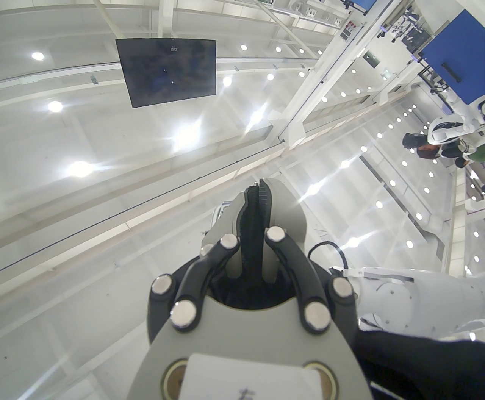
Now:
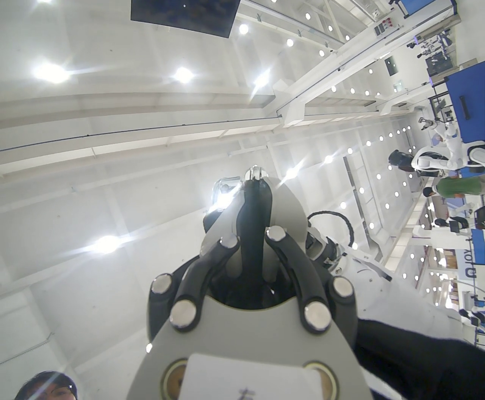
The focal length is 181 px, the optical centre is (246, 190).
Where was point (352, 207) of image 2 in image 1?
[390, 203]
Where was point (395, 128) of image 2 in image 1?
[400, 111]
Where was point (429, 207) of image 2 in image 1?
[471, 176]
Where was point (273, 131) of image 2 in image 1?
[281, 156]
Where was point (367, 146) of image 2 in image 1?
[379, 138]
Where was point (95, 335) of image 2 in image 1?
out of view
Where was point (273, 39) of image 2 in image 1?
[255, 80]
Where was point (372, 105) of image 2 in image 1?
[368, 100]
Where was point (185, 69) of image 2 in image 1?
[188, 130]
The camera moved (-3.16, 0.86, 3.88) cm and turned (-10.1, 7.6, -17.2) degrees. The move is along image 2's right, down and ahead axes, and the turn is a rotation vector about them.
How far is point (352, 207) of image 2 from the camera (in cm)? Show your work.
Match in image 1: (390, 203)
Lens distortion: small
Corrected for the turn = (390, 203) rotated by (10.1, -7.6, 17.2) degrees = (348, 206)
Disparity in x = 348 - 352 = -4 px, too small to triangulate
Depth by eye ≈ 554.9 cm
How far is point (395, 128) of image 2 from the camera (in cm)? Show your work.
Match in image 1: (400, 111)
Lens distortion: too large to triangulate
Depth by eye ≈ 732.5 cm
